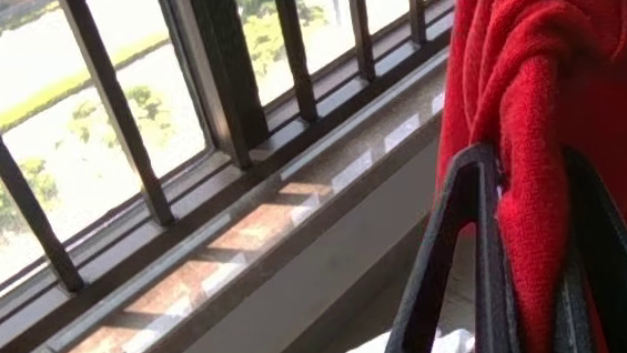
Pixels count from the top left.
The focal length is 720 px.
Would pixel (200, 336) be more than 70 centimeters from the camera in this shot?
Yes.
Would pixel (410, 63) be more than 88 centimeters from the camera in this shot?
Yes.
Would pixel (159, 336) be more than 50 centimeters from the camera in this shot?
Yes.
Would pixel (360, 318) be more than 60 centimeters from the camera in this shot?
Yes.
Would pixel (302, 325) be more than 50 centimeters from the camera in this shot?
Yes.
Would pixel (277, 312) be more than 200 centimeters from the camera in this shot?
No.
